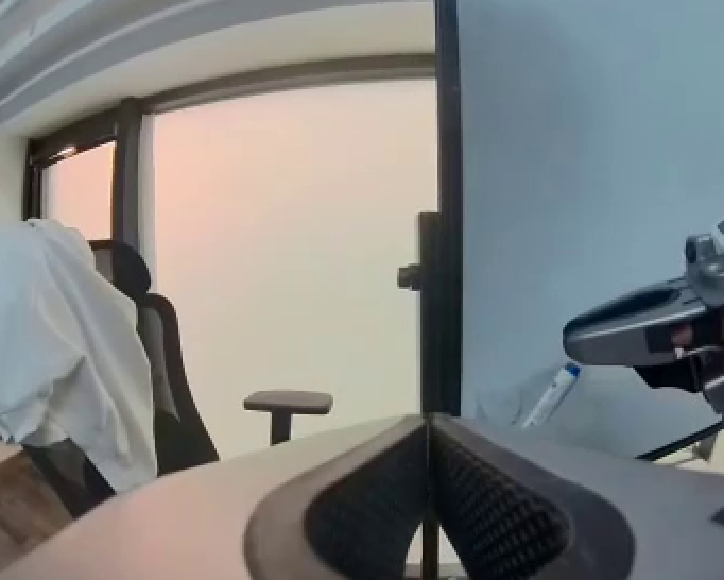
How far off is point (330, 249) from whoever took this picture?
112 cm, roughly.
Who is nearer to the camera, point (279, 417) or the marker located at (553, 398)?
The nearer one is the marker located at (553, 398).
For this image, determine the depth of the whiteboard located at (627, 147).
Maybe 25 cm.
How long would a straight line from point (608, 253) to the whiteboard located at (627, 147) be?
I get 12 cm.
